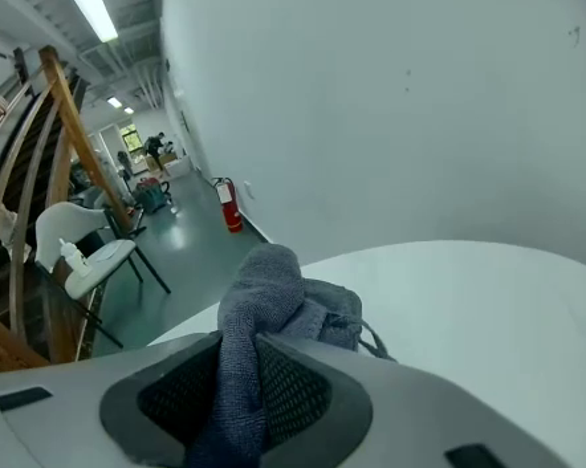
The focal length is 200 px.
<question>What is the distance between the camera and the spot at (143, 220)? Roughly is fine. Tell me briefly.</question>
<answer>2.2 meters.</answer>
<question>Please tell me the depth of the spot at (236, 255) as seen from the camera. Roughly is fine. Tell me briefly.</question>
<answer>It's 1.4 meters away.</answer>
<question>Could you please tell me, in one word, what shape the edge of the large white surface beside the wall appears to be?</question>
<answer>Curved</answer>
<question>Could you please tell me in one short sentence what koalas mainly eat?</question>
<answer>Koalas mainly eat eucalyptus leaves.</answer>
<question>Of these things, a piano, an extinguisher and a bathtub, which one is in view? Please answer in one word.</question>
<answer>Extinguisher</answer>
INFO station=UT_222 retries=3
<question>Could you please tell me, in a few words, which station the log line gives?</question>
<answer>The station is UT_222.</answer>
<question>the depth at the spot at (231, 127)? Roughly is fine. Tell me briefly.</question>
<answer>That's 1.1 meters.</answer>
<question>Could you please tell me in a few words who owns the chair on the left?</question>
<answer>Sorry, the photo can't tell.</answer>
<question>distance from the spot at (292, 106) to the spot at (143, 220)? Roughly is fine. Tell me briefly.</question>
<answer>They're about 2.7 meters apart.</answer>
